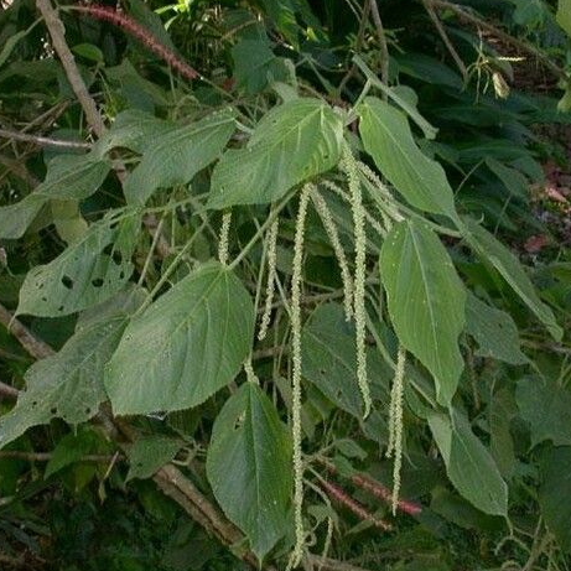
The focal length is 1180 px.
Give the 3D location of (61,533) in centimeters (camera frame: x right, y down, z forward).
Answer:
(-43, 48, 229)

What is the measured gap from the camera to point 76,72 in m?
1.13

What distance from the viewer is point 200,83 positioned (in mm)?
1869

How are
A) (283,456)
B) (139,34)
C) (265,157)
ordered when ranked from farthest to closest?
1. (139,34)
2. (283,456)
3. (265,157)

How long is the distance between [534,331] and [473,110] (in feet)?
9.57

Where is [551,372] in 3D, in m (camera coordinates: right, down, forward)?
(0.32, 0.11, 1.44)

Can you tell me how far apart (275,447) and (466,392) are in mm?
684

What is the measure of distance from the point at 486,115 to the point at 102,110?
286 centimetres

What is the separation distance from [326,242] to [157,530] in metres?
1.55

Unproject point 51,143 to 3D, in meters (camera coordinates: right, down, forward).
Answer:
(-0.23, -0.14, 1.18)

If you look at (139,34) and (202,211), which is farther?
(139,34)

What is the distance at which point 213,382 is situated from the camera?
727 mm

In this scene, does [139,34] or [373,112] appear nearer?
[373,112]

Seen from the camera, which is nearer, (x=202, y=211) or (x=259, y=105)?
(x=202, y=211)

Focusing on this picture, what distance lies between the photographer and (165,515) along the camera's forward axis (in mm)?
1785

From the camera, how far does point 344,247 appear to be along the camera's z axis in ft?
3.75

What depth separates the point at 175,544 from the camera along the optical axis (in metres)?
1.80

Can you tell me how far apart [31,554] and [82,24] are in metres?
1.10

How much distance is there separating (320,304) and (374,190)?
40 centimetres

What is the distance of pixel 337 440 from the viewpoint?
1.28 m

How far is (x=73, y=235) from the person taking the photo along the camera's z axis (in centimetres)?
127

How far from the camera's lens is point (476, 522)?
1.48 meters

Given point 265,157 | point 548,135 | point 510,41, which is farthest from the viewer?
point 548,135
